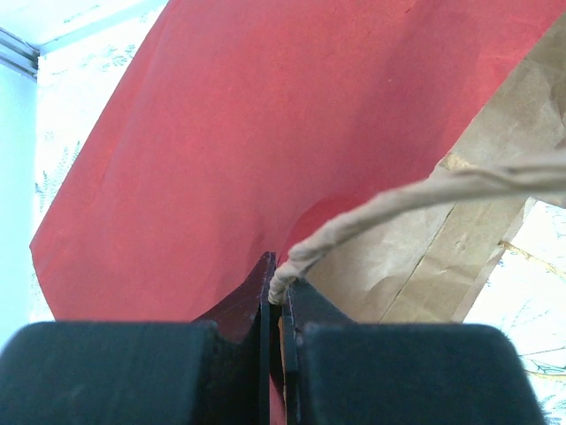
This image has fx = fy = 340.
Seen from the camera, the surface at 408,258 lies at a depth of 279 millimeters.
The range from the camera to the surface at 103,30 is 440 millimeters.
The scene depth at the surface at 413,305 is 272 millimeters.
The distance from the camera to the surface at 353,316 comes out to 287 millimeters.
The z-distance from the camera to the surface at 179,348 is 32 millimeters.
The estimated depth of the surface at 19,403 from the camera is 29 millimeters.
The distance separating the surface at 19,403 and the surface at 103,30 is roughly 529 millimeters.
